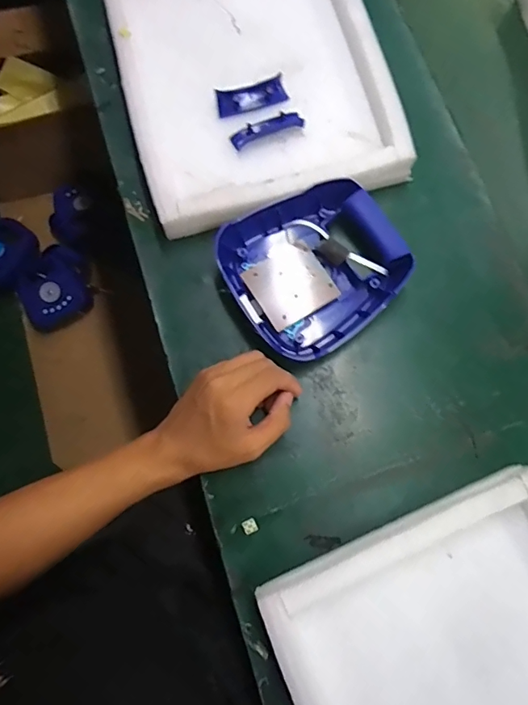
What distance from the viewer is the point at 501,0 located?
0.627m

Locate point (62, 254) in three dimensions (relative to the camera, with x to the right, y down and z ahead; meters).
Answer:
(-0.547, -0.266, 1.292)

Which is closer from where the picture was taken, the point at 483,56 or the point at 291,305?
the point at 291,305

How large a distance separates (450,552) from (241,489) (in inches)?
8.04

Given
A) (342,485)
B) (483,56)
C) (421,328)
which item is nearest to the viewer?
(342,485)

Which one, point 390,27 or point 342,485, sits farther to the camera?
point 390,27

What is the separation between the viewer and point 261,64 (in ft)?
1.850

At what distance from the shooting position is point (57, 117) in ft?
3.768

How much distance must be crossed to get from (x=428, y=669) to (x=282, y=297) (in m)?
0.375

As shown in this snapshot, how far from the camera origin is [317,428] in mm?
488

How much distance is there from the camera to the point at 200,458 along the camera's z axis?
0.438 metres

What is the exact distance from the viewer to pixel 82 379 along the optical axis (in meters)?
1.307

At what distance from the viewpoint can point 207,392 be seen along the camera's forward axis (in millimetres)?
431

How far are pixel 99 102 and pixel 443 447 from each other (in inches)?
22.28

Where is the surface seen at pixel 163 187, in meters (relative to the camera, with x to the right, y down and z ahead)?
(-0.107, -0.177, 0.509)

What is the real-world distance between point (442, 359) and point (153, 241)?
345mm

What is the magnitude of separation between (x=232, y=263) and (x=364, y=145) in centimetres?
20.0

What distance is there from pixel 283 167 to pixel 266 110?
7.6 centimetres

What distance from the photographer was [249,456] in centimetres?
44.1

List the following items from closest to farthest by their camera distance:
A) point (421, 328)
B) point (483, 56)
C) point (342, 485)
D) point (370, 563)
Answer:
point (370, 563) < point (342, 485) < point (421, 328) < point (483, 56)

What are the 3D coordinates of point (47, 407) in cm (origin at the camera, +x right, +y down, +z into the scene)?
(-57.9, 14.8, 127.1)

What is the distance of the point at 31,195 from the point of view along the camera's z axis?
1316mm
